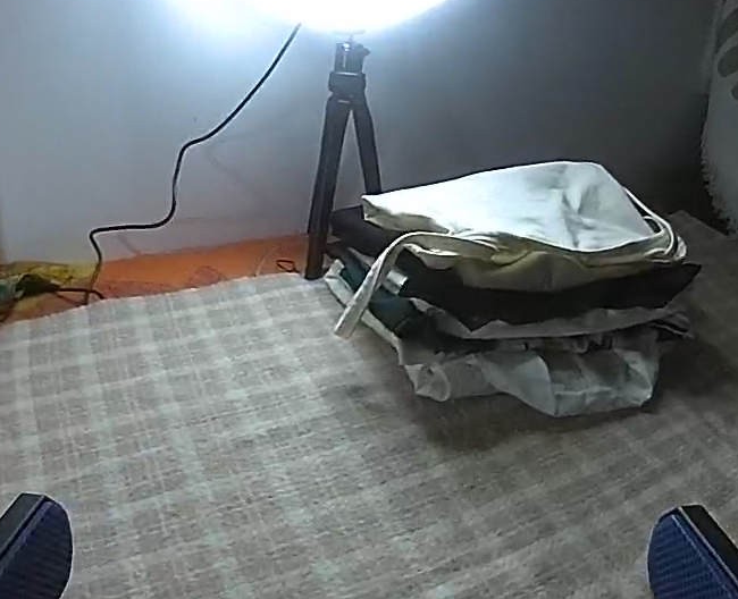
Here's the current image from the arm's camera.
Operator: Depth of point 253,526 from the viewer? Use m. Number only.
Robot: 0.369
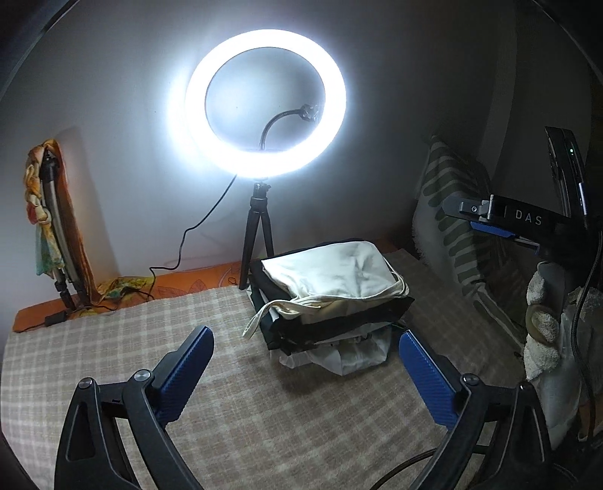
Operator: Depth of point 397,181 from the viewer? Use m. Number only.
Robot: 0.650
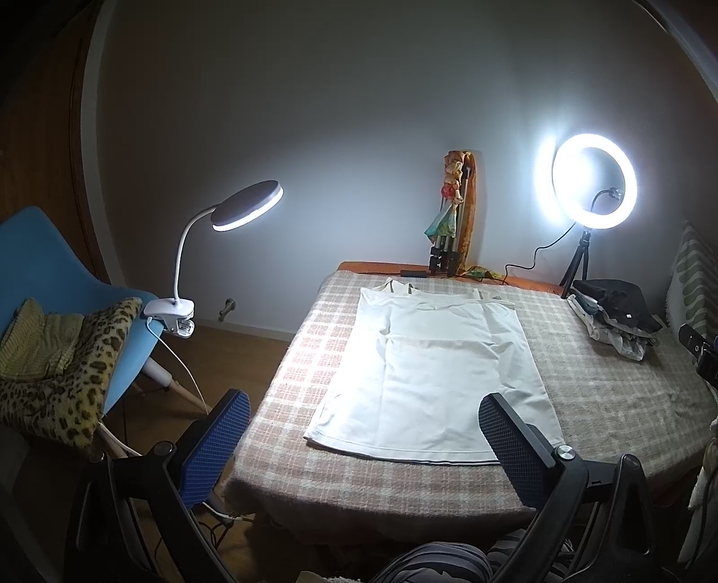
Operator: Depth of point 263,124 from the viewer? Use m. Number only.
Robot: 0.612
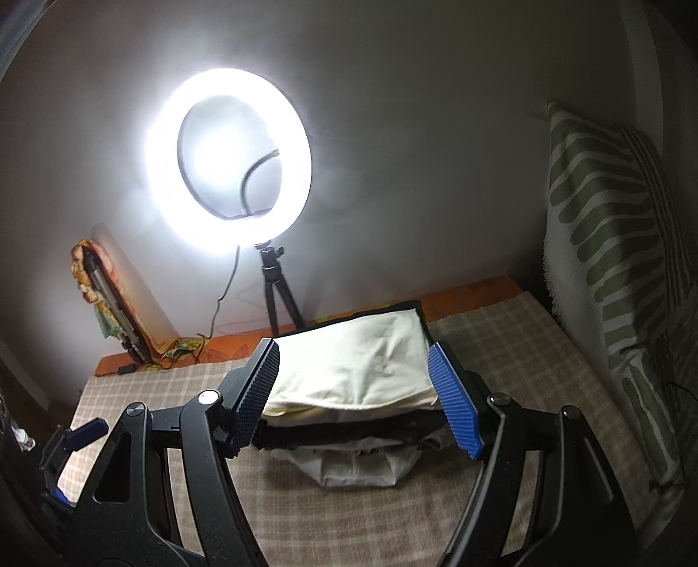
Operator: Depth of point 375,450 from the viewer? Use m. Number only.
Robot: 0.276
